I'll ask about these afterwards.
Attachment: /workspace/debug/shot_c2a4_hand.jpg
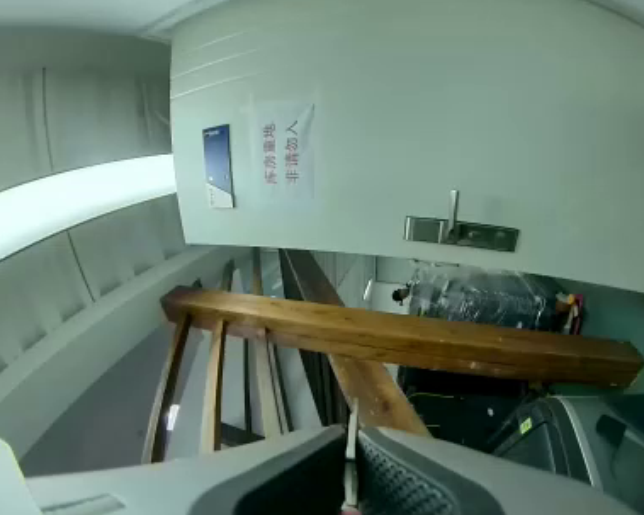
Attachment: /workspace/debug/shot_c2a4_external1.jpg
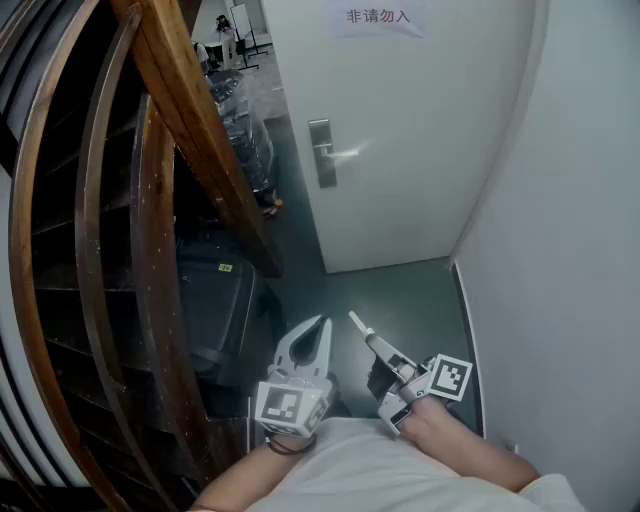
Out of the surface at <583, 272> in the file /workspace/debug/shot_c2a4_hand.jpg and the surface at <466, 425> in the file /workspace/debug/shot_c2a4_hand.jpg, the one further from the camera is the surface at <466, 425> in the file /workspace/debug/shot_c2a4_hand.jpg.
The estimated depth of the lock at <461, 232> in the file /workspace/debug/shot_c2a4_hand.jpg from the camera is 692 mm.
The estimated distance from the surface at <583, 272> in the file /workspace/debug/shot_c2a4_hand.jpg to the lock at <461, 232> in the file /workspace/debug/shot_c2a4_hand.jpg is 453 mm.
